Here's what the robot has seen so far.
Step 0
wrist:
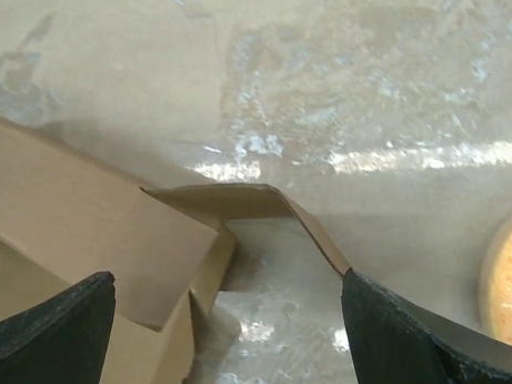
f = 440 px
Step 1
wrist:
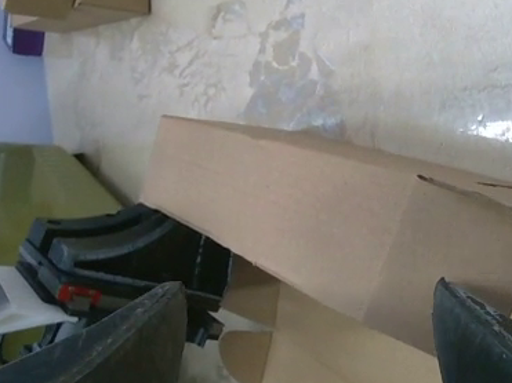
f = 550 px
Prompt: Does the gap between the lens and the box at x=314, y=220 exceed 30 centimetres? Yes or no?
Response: No

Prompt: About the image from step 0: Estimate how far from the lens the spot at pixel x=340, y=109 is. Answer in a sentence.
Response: The spot at pixel x=340, y=109 lies at roughly 24.7 centimetres from the camera.

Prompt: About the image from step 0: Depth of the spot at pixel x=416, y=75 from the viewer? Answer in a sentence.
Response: The spot at pixel x=416, y=75 appears at a camera distance of 23.5 centimetres.

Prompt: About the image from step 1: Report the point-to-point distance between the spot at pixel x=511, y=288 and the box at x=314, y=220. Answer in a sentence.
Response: The distance of the spot at pixel x=511, y=288 from the box at x=314, y=220 is about 7.2 centimetres.

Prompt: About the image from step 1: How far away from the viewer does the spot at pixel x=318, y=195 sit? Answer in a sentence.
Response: The picture puts the spot at pixel x=318, y=195 at a depth of 19.1 centimetres.

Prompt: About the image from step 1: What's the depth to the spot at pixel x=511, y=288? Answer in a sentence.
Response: Measured from the camera, the spot at pixel x=511, y=288 is 13.5 centimetres away.

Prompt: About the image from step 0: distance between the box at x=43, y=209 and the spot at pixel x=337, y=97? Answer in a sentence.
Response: Measured in 3D, the distance from the box at x=43, y=209 to the spot at pixel x=337, y=97 is 16.2 centimetres.

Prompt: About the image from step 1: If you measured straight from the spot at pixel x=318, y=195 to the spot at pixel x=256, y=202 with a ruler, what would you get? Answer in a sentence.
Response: The estimated distance from the spot at pixel x=256, y=202 to the spot at pixel x=318, y=195 is 3.5 centimetres.

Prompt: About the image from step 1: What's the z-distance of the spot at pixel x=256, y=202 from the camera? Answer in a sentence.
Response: The camera's distance to the spot at pixel x=256, y=202 comes out to 21.8 centimetres.

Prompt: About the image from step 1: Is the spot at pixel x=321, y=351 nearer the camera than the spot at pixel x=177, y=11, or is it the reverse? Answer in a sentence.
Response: Of the spot at pixel x=321, y=351 and the spot at pixel x=177, y=11, the lower depth value goes to the spot at pixel x=321, y=351.

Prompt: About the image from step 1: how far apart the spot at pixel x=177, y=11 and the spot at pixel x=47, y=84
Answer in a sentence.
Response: Going straight from the spot at pixel x=177, y=11 to the spot at pixel x=47, y=84 covers 40.3 centimetres.

